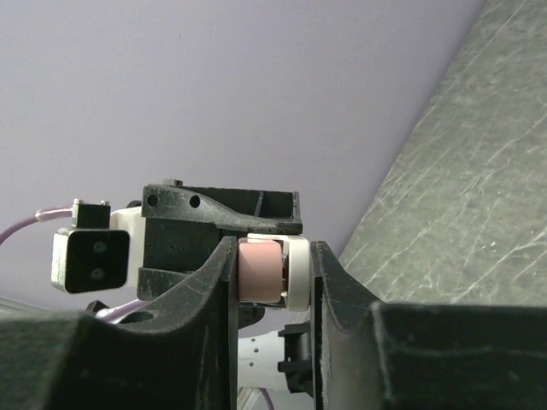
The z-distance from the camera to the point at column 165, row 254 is 0.254 m.
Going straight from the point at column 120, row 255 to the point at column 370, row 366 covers 0.259 m.
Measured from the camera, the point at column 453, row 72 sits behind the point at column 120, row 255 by 0.408 m.
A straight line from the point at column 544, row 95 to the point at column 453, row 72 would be 0.232 m long.
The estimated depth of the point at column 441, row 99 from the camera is 0.668 m.
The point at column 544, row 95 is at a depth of 0.464 m.
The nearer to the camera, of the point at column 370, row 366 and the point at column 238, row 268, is the point at column 370, row 366.
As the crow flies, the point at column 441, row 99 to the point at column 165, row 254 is 0.610 m.
